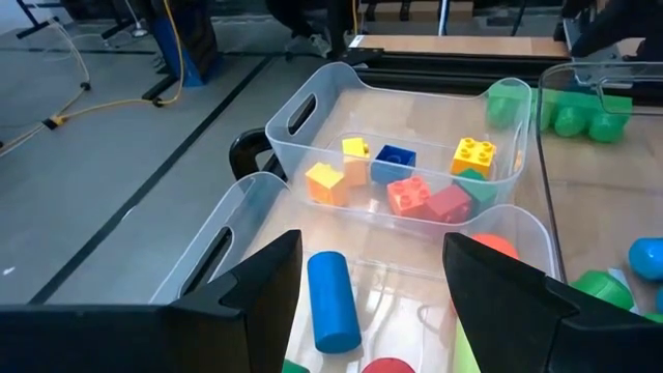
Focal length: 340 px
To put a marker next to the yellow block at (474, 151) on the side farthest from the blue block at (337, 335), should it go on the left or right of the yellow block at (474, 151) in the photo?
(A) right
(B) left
A
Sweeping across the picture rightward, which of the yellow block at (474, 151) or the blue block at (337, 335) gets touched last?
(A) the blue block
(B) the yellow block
B
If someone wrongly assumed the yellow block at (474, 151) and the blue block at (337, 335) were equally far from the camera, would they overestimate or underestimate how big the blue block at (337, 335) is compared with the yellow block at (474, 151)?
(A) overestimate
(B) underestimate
A
